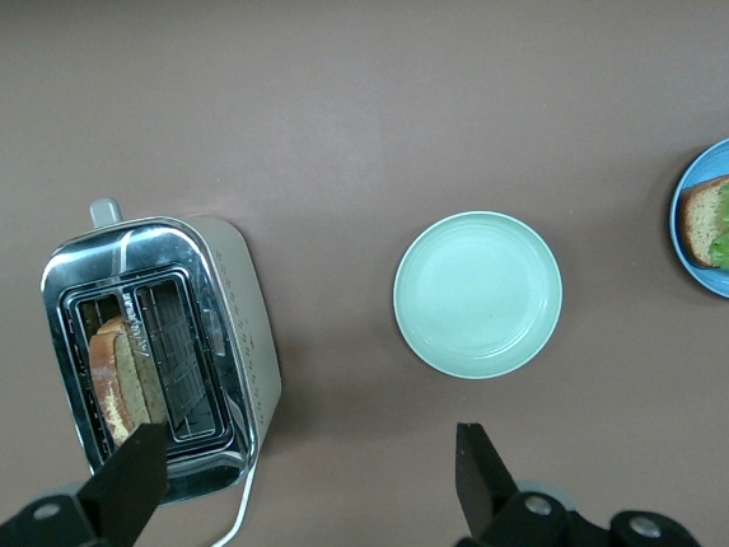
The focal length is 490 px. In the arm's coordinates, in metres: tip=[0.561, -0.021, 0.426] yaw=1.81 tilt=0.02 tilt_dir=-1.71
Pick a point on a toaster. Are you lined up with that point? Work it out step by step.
Toaster: pixel (177, 279)
Going straight down, the gripper lands at: (341, 269)
Offset right in the picture ~ -0.135 m
Offset up in the picture ~ 0.017 m (measured parallel to the ground, though from here the point appears below the landing spot)
Picture right, in the arm's axes = (cos(yaw), sin(yaw)) = (cos(1.81), sin(1.81)) = (-0.237, 0.972)
Picture up, in the arm's axes = (-sin(yaw), cos(yaw)) = (-0.972, -0.237)
Move = offset right * picture right + offset up * picture up = -0.135 * (-0.237, 0.972) + 0.017 * (-0.972, -0.237) = (0.015, -0.135) m
Goal = tip + move = (0.561, -0.021) + (0.015, -0.135) = (0.576, -0.156) m
Length of the move = sqrt(0.015**2 + (-0.135)**2) = 0.136 m
Lined up (within 0.02 m)? 0.136 >= 0.02, so no
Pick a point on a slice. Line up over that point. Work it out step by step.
Slice: pixel (124, 374)
Going straight down, the gripper lands at: (341, 269)
Offset right in the picture ~ -0.168 m
Offset up in the picture ~ -0.054 m
Picture right, in the arm's axes = (cos(yaw), sin(yaw)) = (cos(1.81), sin(1.81)) = (-0.237, 0.972)
Picture up, in the arm's axes = (-sin(yaw), cos(yaw)) = (-0.972, -0.237)
Move = offset right * picture right + offset up * picture up = -0.168 * (-0.237, 0.972) + (-0.054) * (-0.972, -0.237) = (0.092, -0.150) m
Goal = tip + move = (0.561, -0.021) + (0.092, -0.150) = (0.653, -0.171) m
Length of the move = sqrt(0.092**2 + (-0.150)**2) = 0.176 m
Lined up before moving (within 0.02 m)? 0.176 >= 0.02, so no
